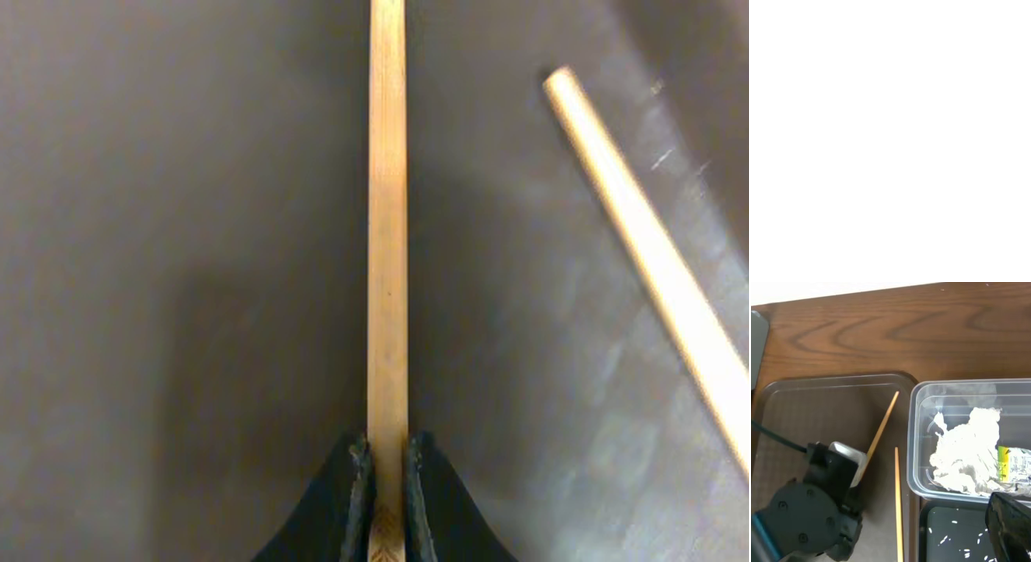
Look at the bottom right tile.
The spot at (826, 321) is how far from the camera?
(1) 19.1 in (2) 86.6 in (3) 40.7 in
Answer: 1
the camera and the spot at (984, 297) more than 10 in apart?
(1) No (2) Yes
Answer: 2
Tell me the distance between the spot at (826, 321) and the spot at (991, 483).
(1) 8.9 in (2) 28.4 in (3) 15.9 in
Answer: 3
What's the spatial distance between the spot at (818, 430) and the spot at (957, 427)?
(1) 8.7 in (2) 36.3 in (3) 17.8 in (4) 4.3 in
Answer: 1
Depth to the spot at (884, 344), please.
(1) 31.4 in (2) 17.7 in (3) 10.0 in (4) 5.6 in
Answer: 2
